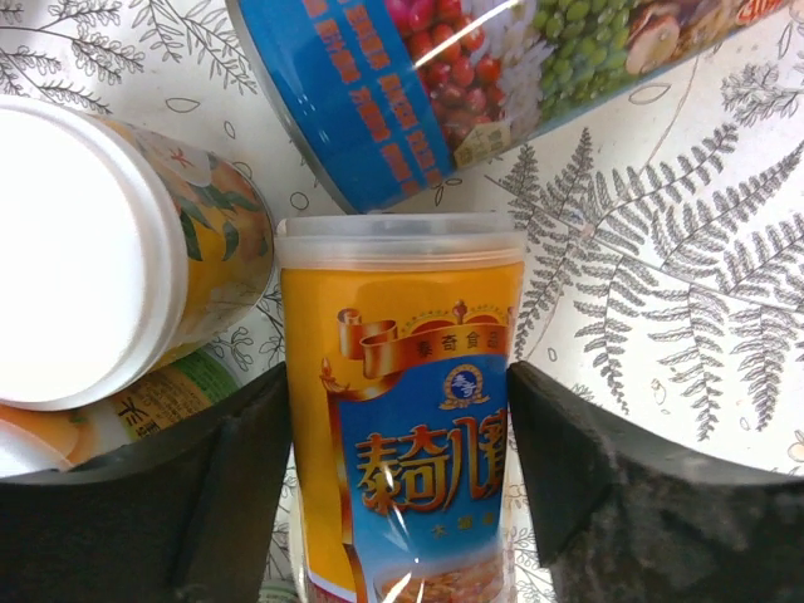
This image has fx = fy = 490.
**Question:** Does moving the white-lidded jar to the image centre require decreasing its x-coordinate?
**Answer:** no

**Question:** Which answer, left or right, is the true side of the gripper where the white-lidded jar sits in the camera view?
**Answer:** left

